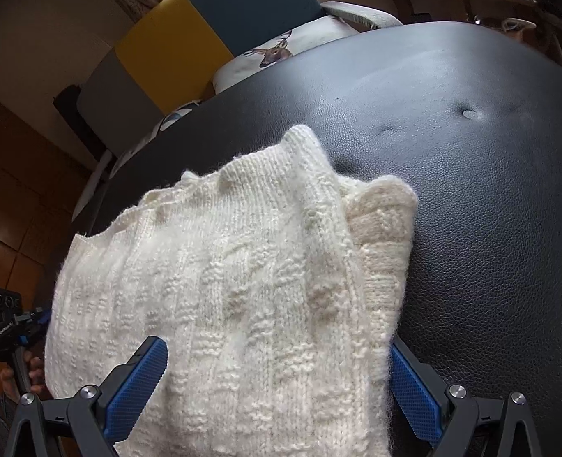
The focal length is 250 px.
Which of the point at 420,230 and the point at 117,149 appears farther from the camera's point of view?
the point at 117,149

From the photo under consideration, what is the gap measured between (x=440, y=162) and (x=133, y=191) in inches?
17.71

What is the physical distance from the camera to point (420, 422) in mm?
55

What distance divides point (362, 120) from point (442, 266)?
14.9cm

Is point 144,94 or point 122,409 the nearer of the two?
point 122,409

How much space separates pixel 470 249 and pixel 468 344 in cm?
5.4

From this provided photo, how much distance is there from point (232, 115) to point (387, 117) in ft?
0.741

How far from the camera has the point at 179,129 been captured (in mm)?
429

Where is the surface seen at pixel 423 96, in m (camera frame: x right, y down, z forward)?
(0.136, -0.131, 0.191)

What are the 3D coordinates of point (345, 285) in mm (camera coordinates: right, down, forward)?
(25, 21, 93)

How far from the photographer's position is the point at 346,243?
102 mm

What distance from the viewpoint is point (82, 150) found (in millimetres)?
1202

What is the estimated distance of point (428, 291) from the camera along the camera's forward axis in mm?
119

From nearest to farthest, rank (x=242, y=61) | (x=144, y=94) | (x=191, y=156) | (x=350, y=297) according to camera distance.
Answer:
(x=350, y=297), (x=191, y=156), (x=242, y=61), (x=144, y=94)

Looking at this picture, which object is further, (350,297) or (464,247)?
(464,247)

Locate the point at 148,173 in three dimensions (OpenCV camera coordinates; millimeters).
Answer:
(-230, -103, 395)

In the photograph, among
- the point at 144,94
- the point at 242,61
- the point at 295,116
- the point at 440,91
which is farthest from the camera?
the point at 144,94

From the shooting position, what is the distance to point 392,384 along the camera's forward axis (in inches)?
3.27

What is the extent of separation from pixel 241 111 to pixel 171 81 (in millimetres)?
710

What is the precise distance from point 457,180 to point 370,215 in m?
0.090

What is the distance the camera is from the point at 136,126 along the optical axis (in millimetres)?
909

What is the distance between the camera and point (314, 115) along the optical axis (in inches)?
9.67

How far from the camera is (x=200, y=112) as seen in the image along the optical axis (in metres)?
0.426
